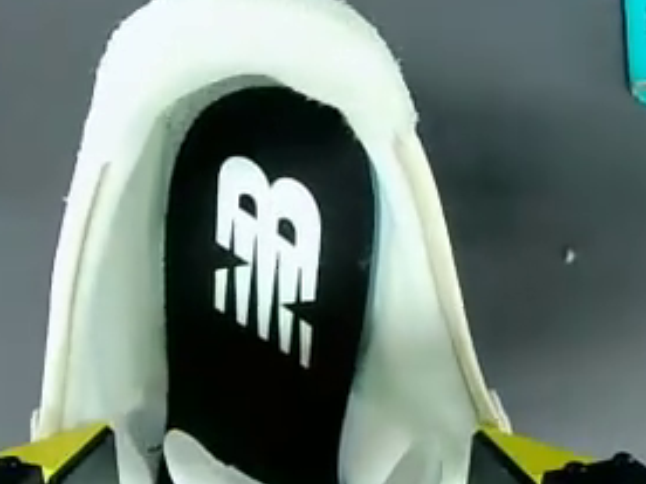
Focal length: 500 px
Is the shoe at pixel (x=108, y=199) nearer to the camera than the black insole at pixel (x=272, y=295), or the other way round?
shoe
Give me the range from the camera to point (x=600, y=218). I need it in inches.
8.0
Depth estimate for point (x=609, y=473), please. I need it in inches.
2.8
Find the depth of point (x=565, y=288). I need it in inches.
8.1
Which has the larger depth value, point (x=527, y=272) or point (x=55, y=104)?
point (x=527, y=272)
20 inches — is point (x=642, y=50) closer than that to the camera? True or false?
True.
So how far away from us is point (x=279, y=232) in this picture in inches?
5.3
